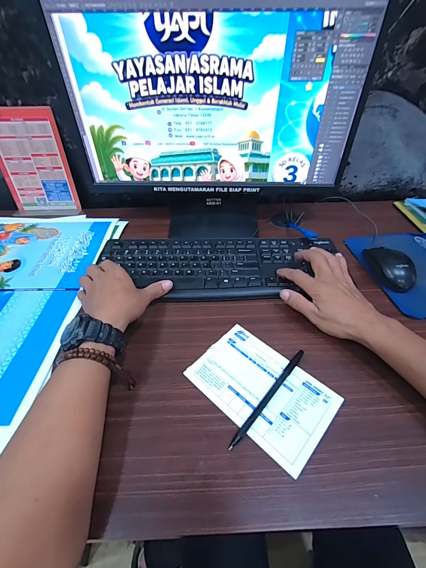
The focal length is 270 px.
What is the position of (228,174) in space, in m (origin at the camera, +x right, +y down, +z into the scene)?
(0.031, -0.214, 0.531)

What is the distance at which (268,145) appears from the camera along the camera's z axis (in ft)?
1.62

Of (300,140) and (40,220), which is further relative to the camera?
(40,220)

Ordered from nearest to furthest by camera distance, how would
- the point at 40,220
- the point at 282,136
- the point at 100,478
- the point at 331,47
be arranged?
the point at 100,478, the point at 331,47, the point at 282,136, the point at 40,220

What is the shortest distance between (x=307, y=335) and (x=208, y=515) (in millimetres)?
240

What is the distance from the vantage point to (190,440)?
11.46 inches

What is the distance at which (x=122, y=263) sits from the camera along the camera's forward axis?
47.4cm

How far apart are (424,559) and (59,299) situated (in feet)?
3.88

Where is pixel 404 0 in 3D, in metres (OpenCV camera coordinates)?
(0.326, -0.482, 0.461)

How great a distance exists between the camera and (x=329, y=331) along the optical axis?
362 millimetres

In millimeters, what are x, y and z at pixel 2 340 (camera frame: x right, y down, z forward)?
(-296, 79, 381)

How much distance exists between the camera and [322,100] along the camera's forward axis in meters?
0.44

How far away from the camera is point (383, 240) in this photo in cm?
55.4

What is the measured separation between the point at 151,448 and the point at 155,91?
20.31 inches

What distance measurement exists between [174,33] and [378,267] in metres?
0.48

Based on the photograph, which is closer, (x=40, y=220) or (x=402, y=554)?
(x=402, y=554)

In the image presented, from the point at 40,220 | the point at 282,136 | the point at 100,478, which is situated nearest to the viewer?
the point at 100,478

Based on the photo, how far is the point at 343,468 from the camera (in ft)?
0.89

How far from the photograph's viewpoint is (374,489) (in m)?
0.26

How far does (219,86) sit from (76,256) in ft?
1.28

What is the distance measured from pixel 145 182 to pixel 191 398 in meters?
0.42

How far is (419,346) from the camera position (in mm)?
312
